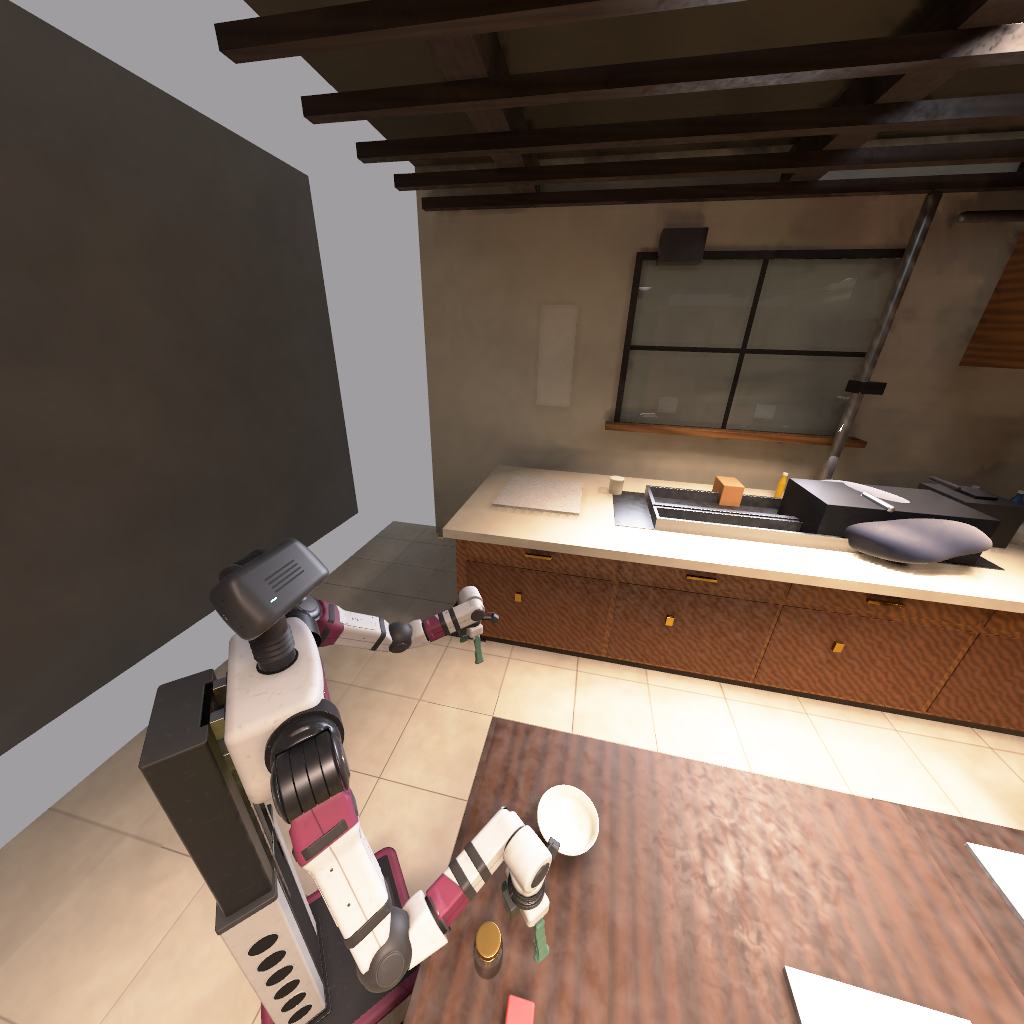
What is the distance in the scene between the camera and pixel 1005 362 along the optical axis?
2214mm

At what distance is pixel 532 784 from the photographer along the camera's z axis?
43.37 inches

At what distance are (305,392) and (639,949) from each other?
4.109 meters

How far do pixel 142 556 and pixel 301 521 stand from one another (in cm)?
136.2

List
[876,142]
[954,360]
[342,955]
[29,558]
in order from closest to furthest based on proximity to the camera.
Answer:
[342,955]
[29,558]
[876,142]
[954,360]

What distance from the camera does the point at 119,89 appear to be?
2028 mm

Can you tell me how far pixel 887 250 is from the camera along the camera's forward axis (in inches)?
98.88

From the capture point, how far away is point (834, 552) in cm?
215.5

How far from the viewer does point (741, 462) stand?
10.672 feet

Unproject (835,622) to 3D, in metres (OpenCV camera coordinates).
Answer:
(1.777, 0.607, 2.070)

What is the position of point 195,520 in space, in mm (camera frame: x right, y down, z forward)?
(-2257, 61, 2687)

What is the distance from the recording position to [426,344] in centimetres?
342.7

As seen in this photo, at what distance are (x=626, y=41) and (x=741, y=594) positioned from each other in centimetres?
270.5

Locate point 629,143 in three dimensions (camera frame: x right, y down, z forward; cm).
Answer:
(58.8, -184.5, 188.7)

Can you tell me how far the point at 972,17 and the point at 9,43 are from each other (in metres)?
3.748

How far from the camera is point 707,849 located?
3.183 feet

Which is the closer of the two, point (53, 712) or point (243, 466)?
point (53, 712)

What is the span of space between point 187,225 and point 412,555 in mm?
2852

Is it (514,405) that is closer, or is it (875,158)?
(875,158)

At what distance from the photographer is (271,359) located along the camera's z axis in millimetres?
3159

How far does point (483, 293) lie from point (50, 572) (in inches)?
129.37

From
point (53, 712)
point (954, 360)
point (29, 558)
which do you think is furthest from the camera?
point (954, 360)
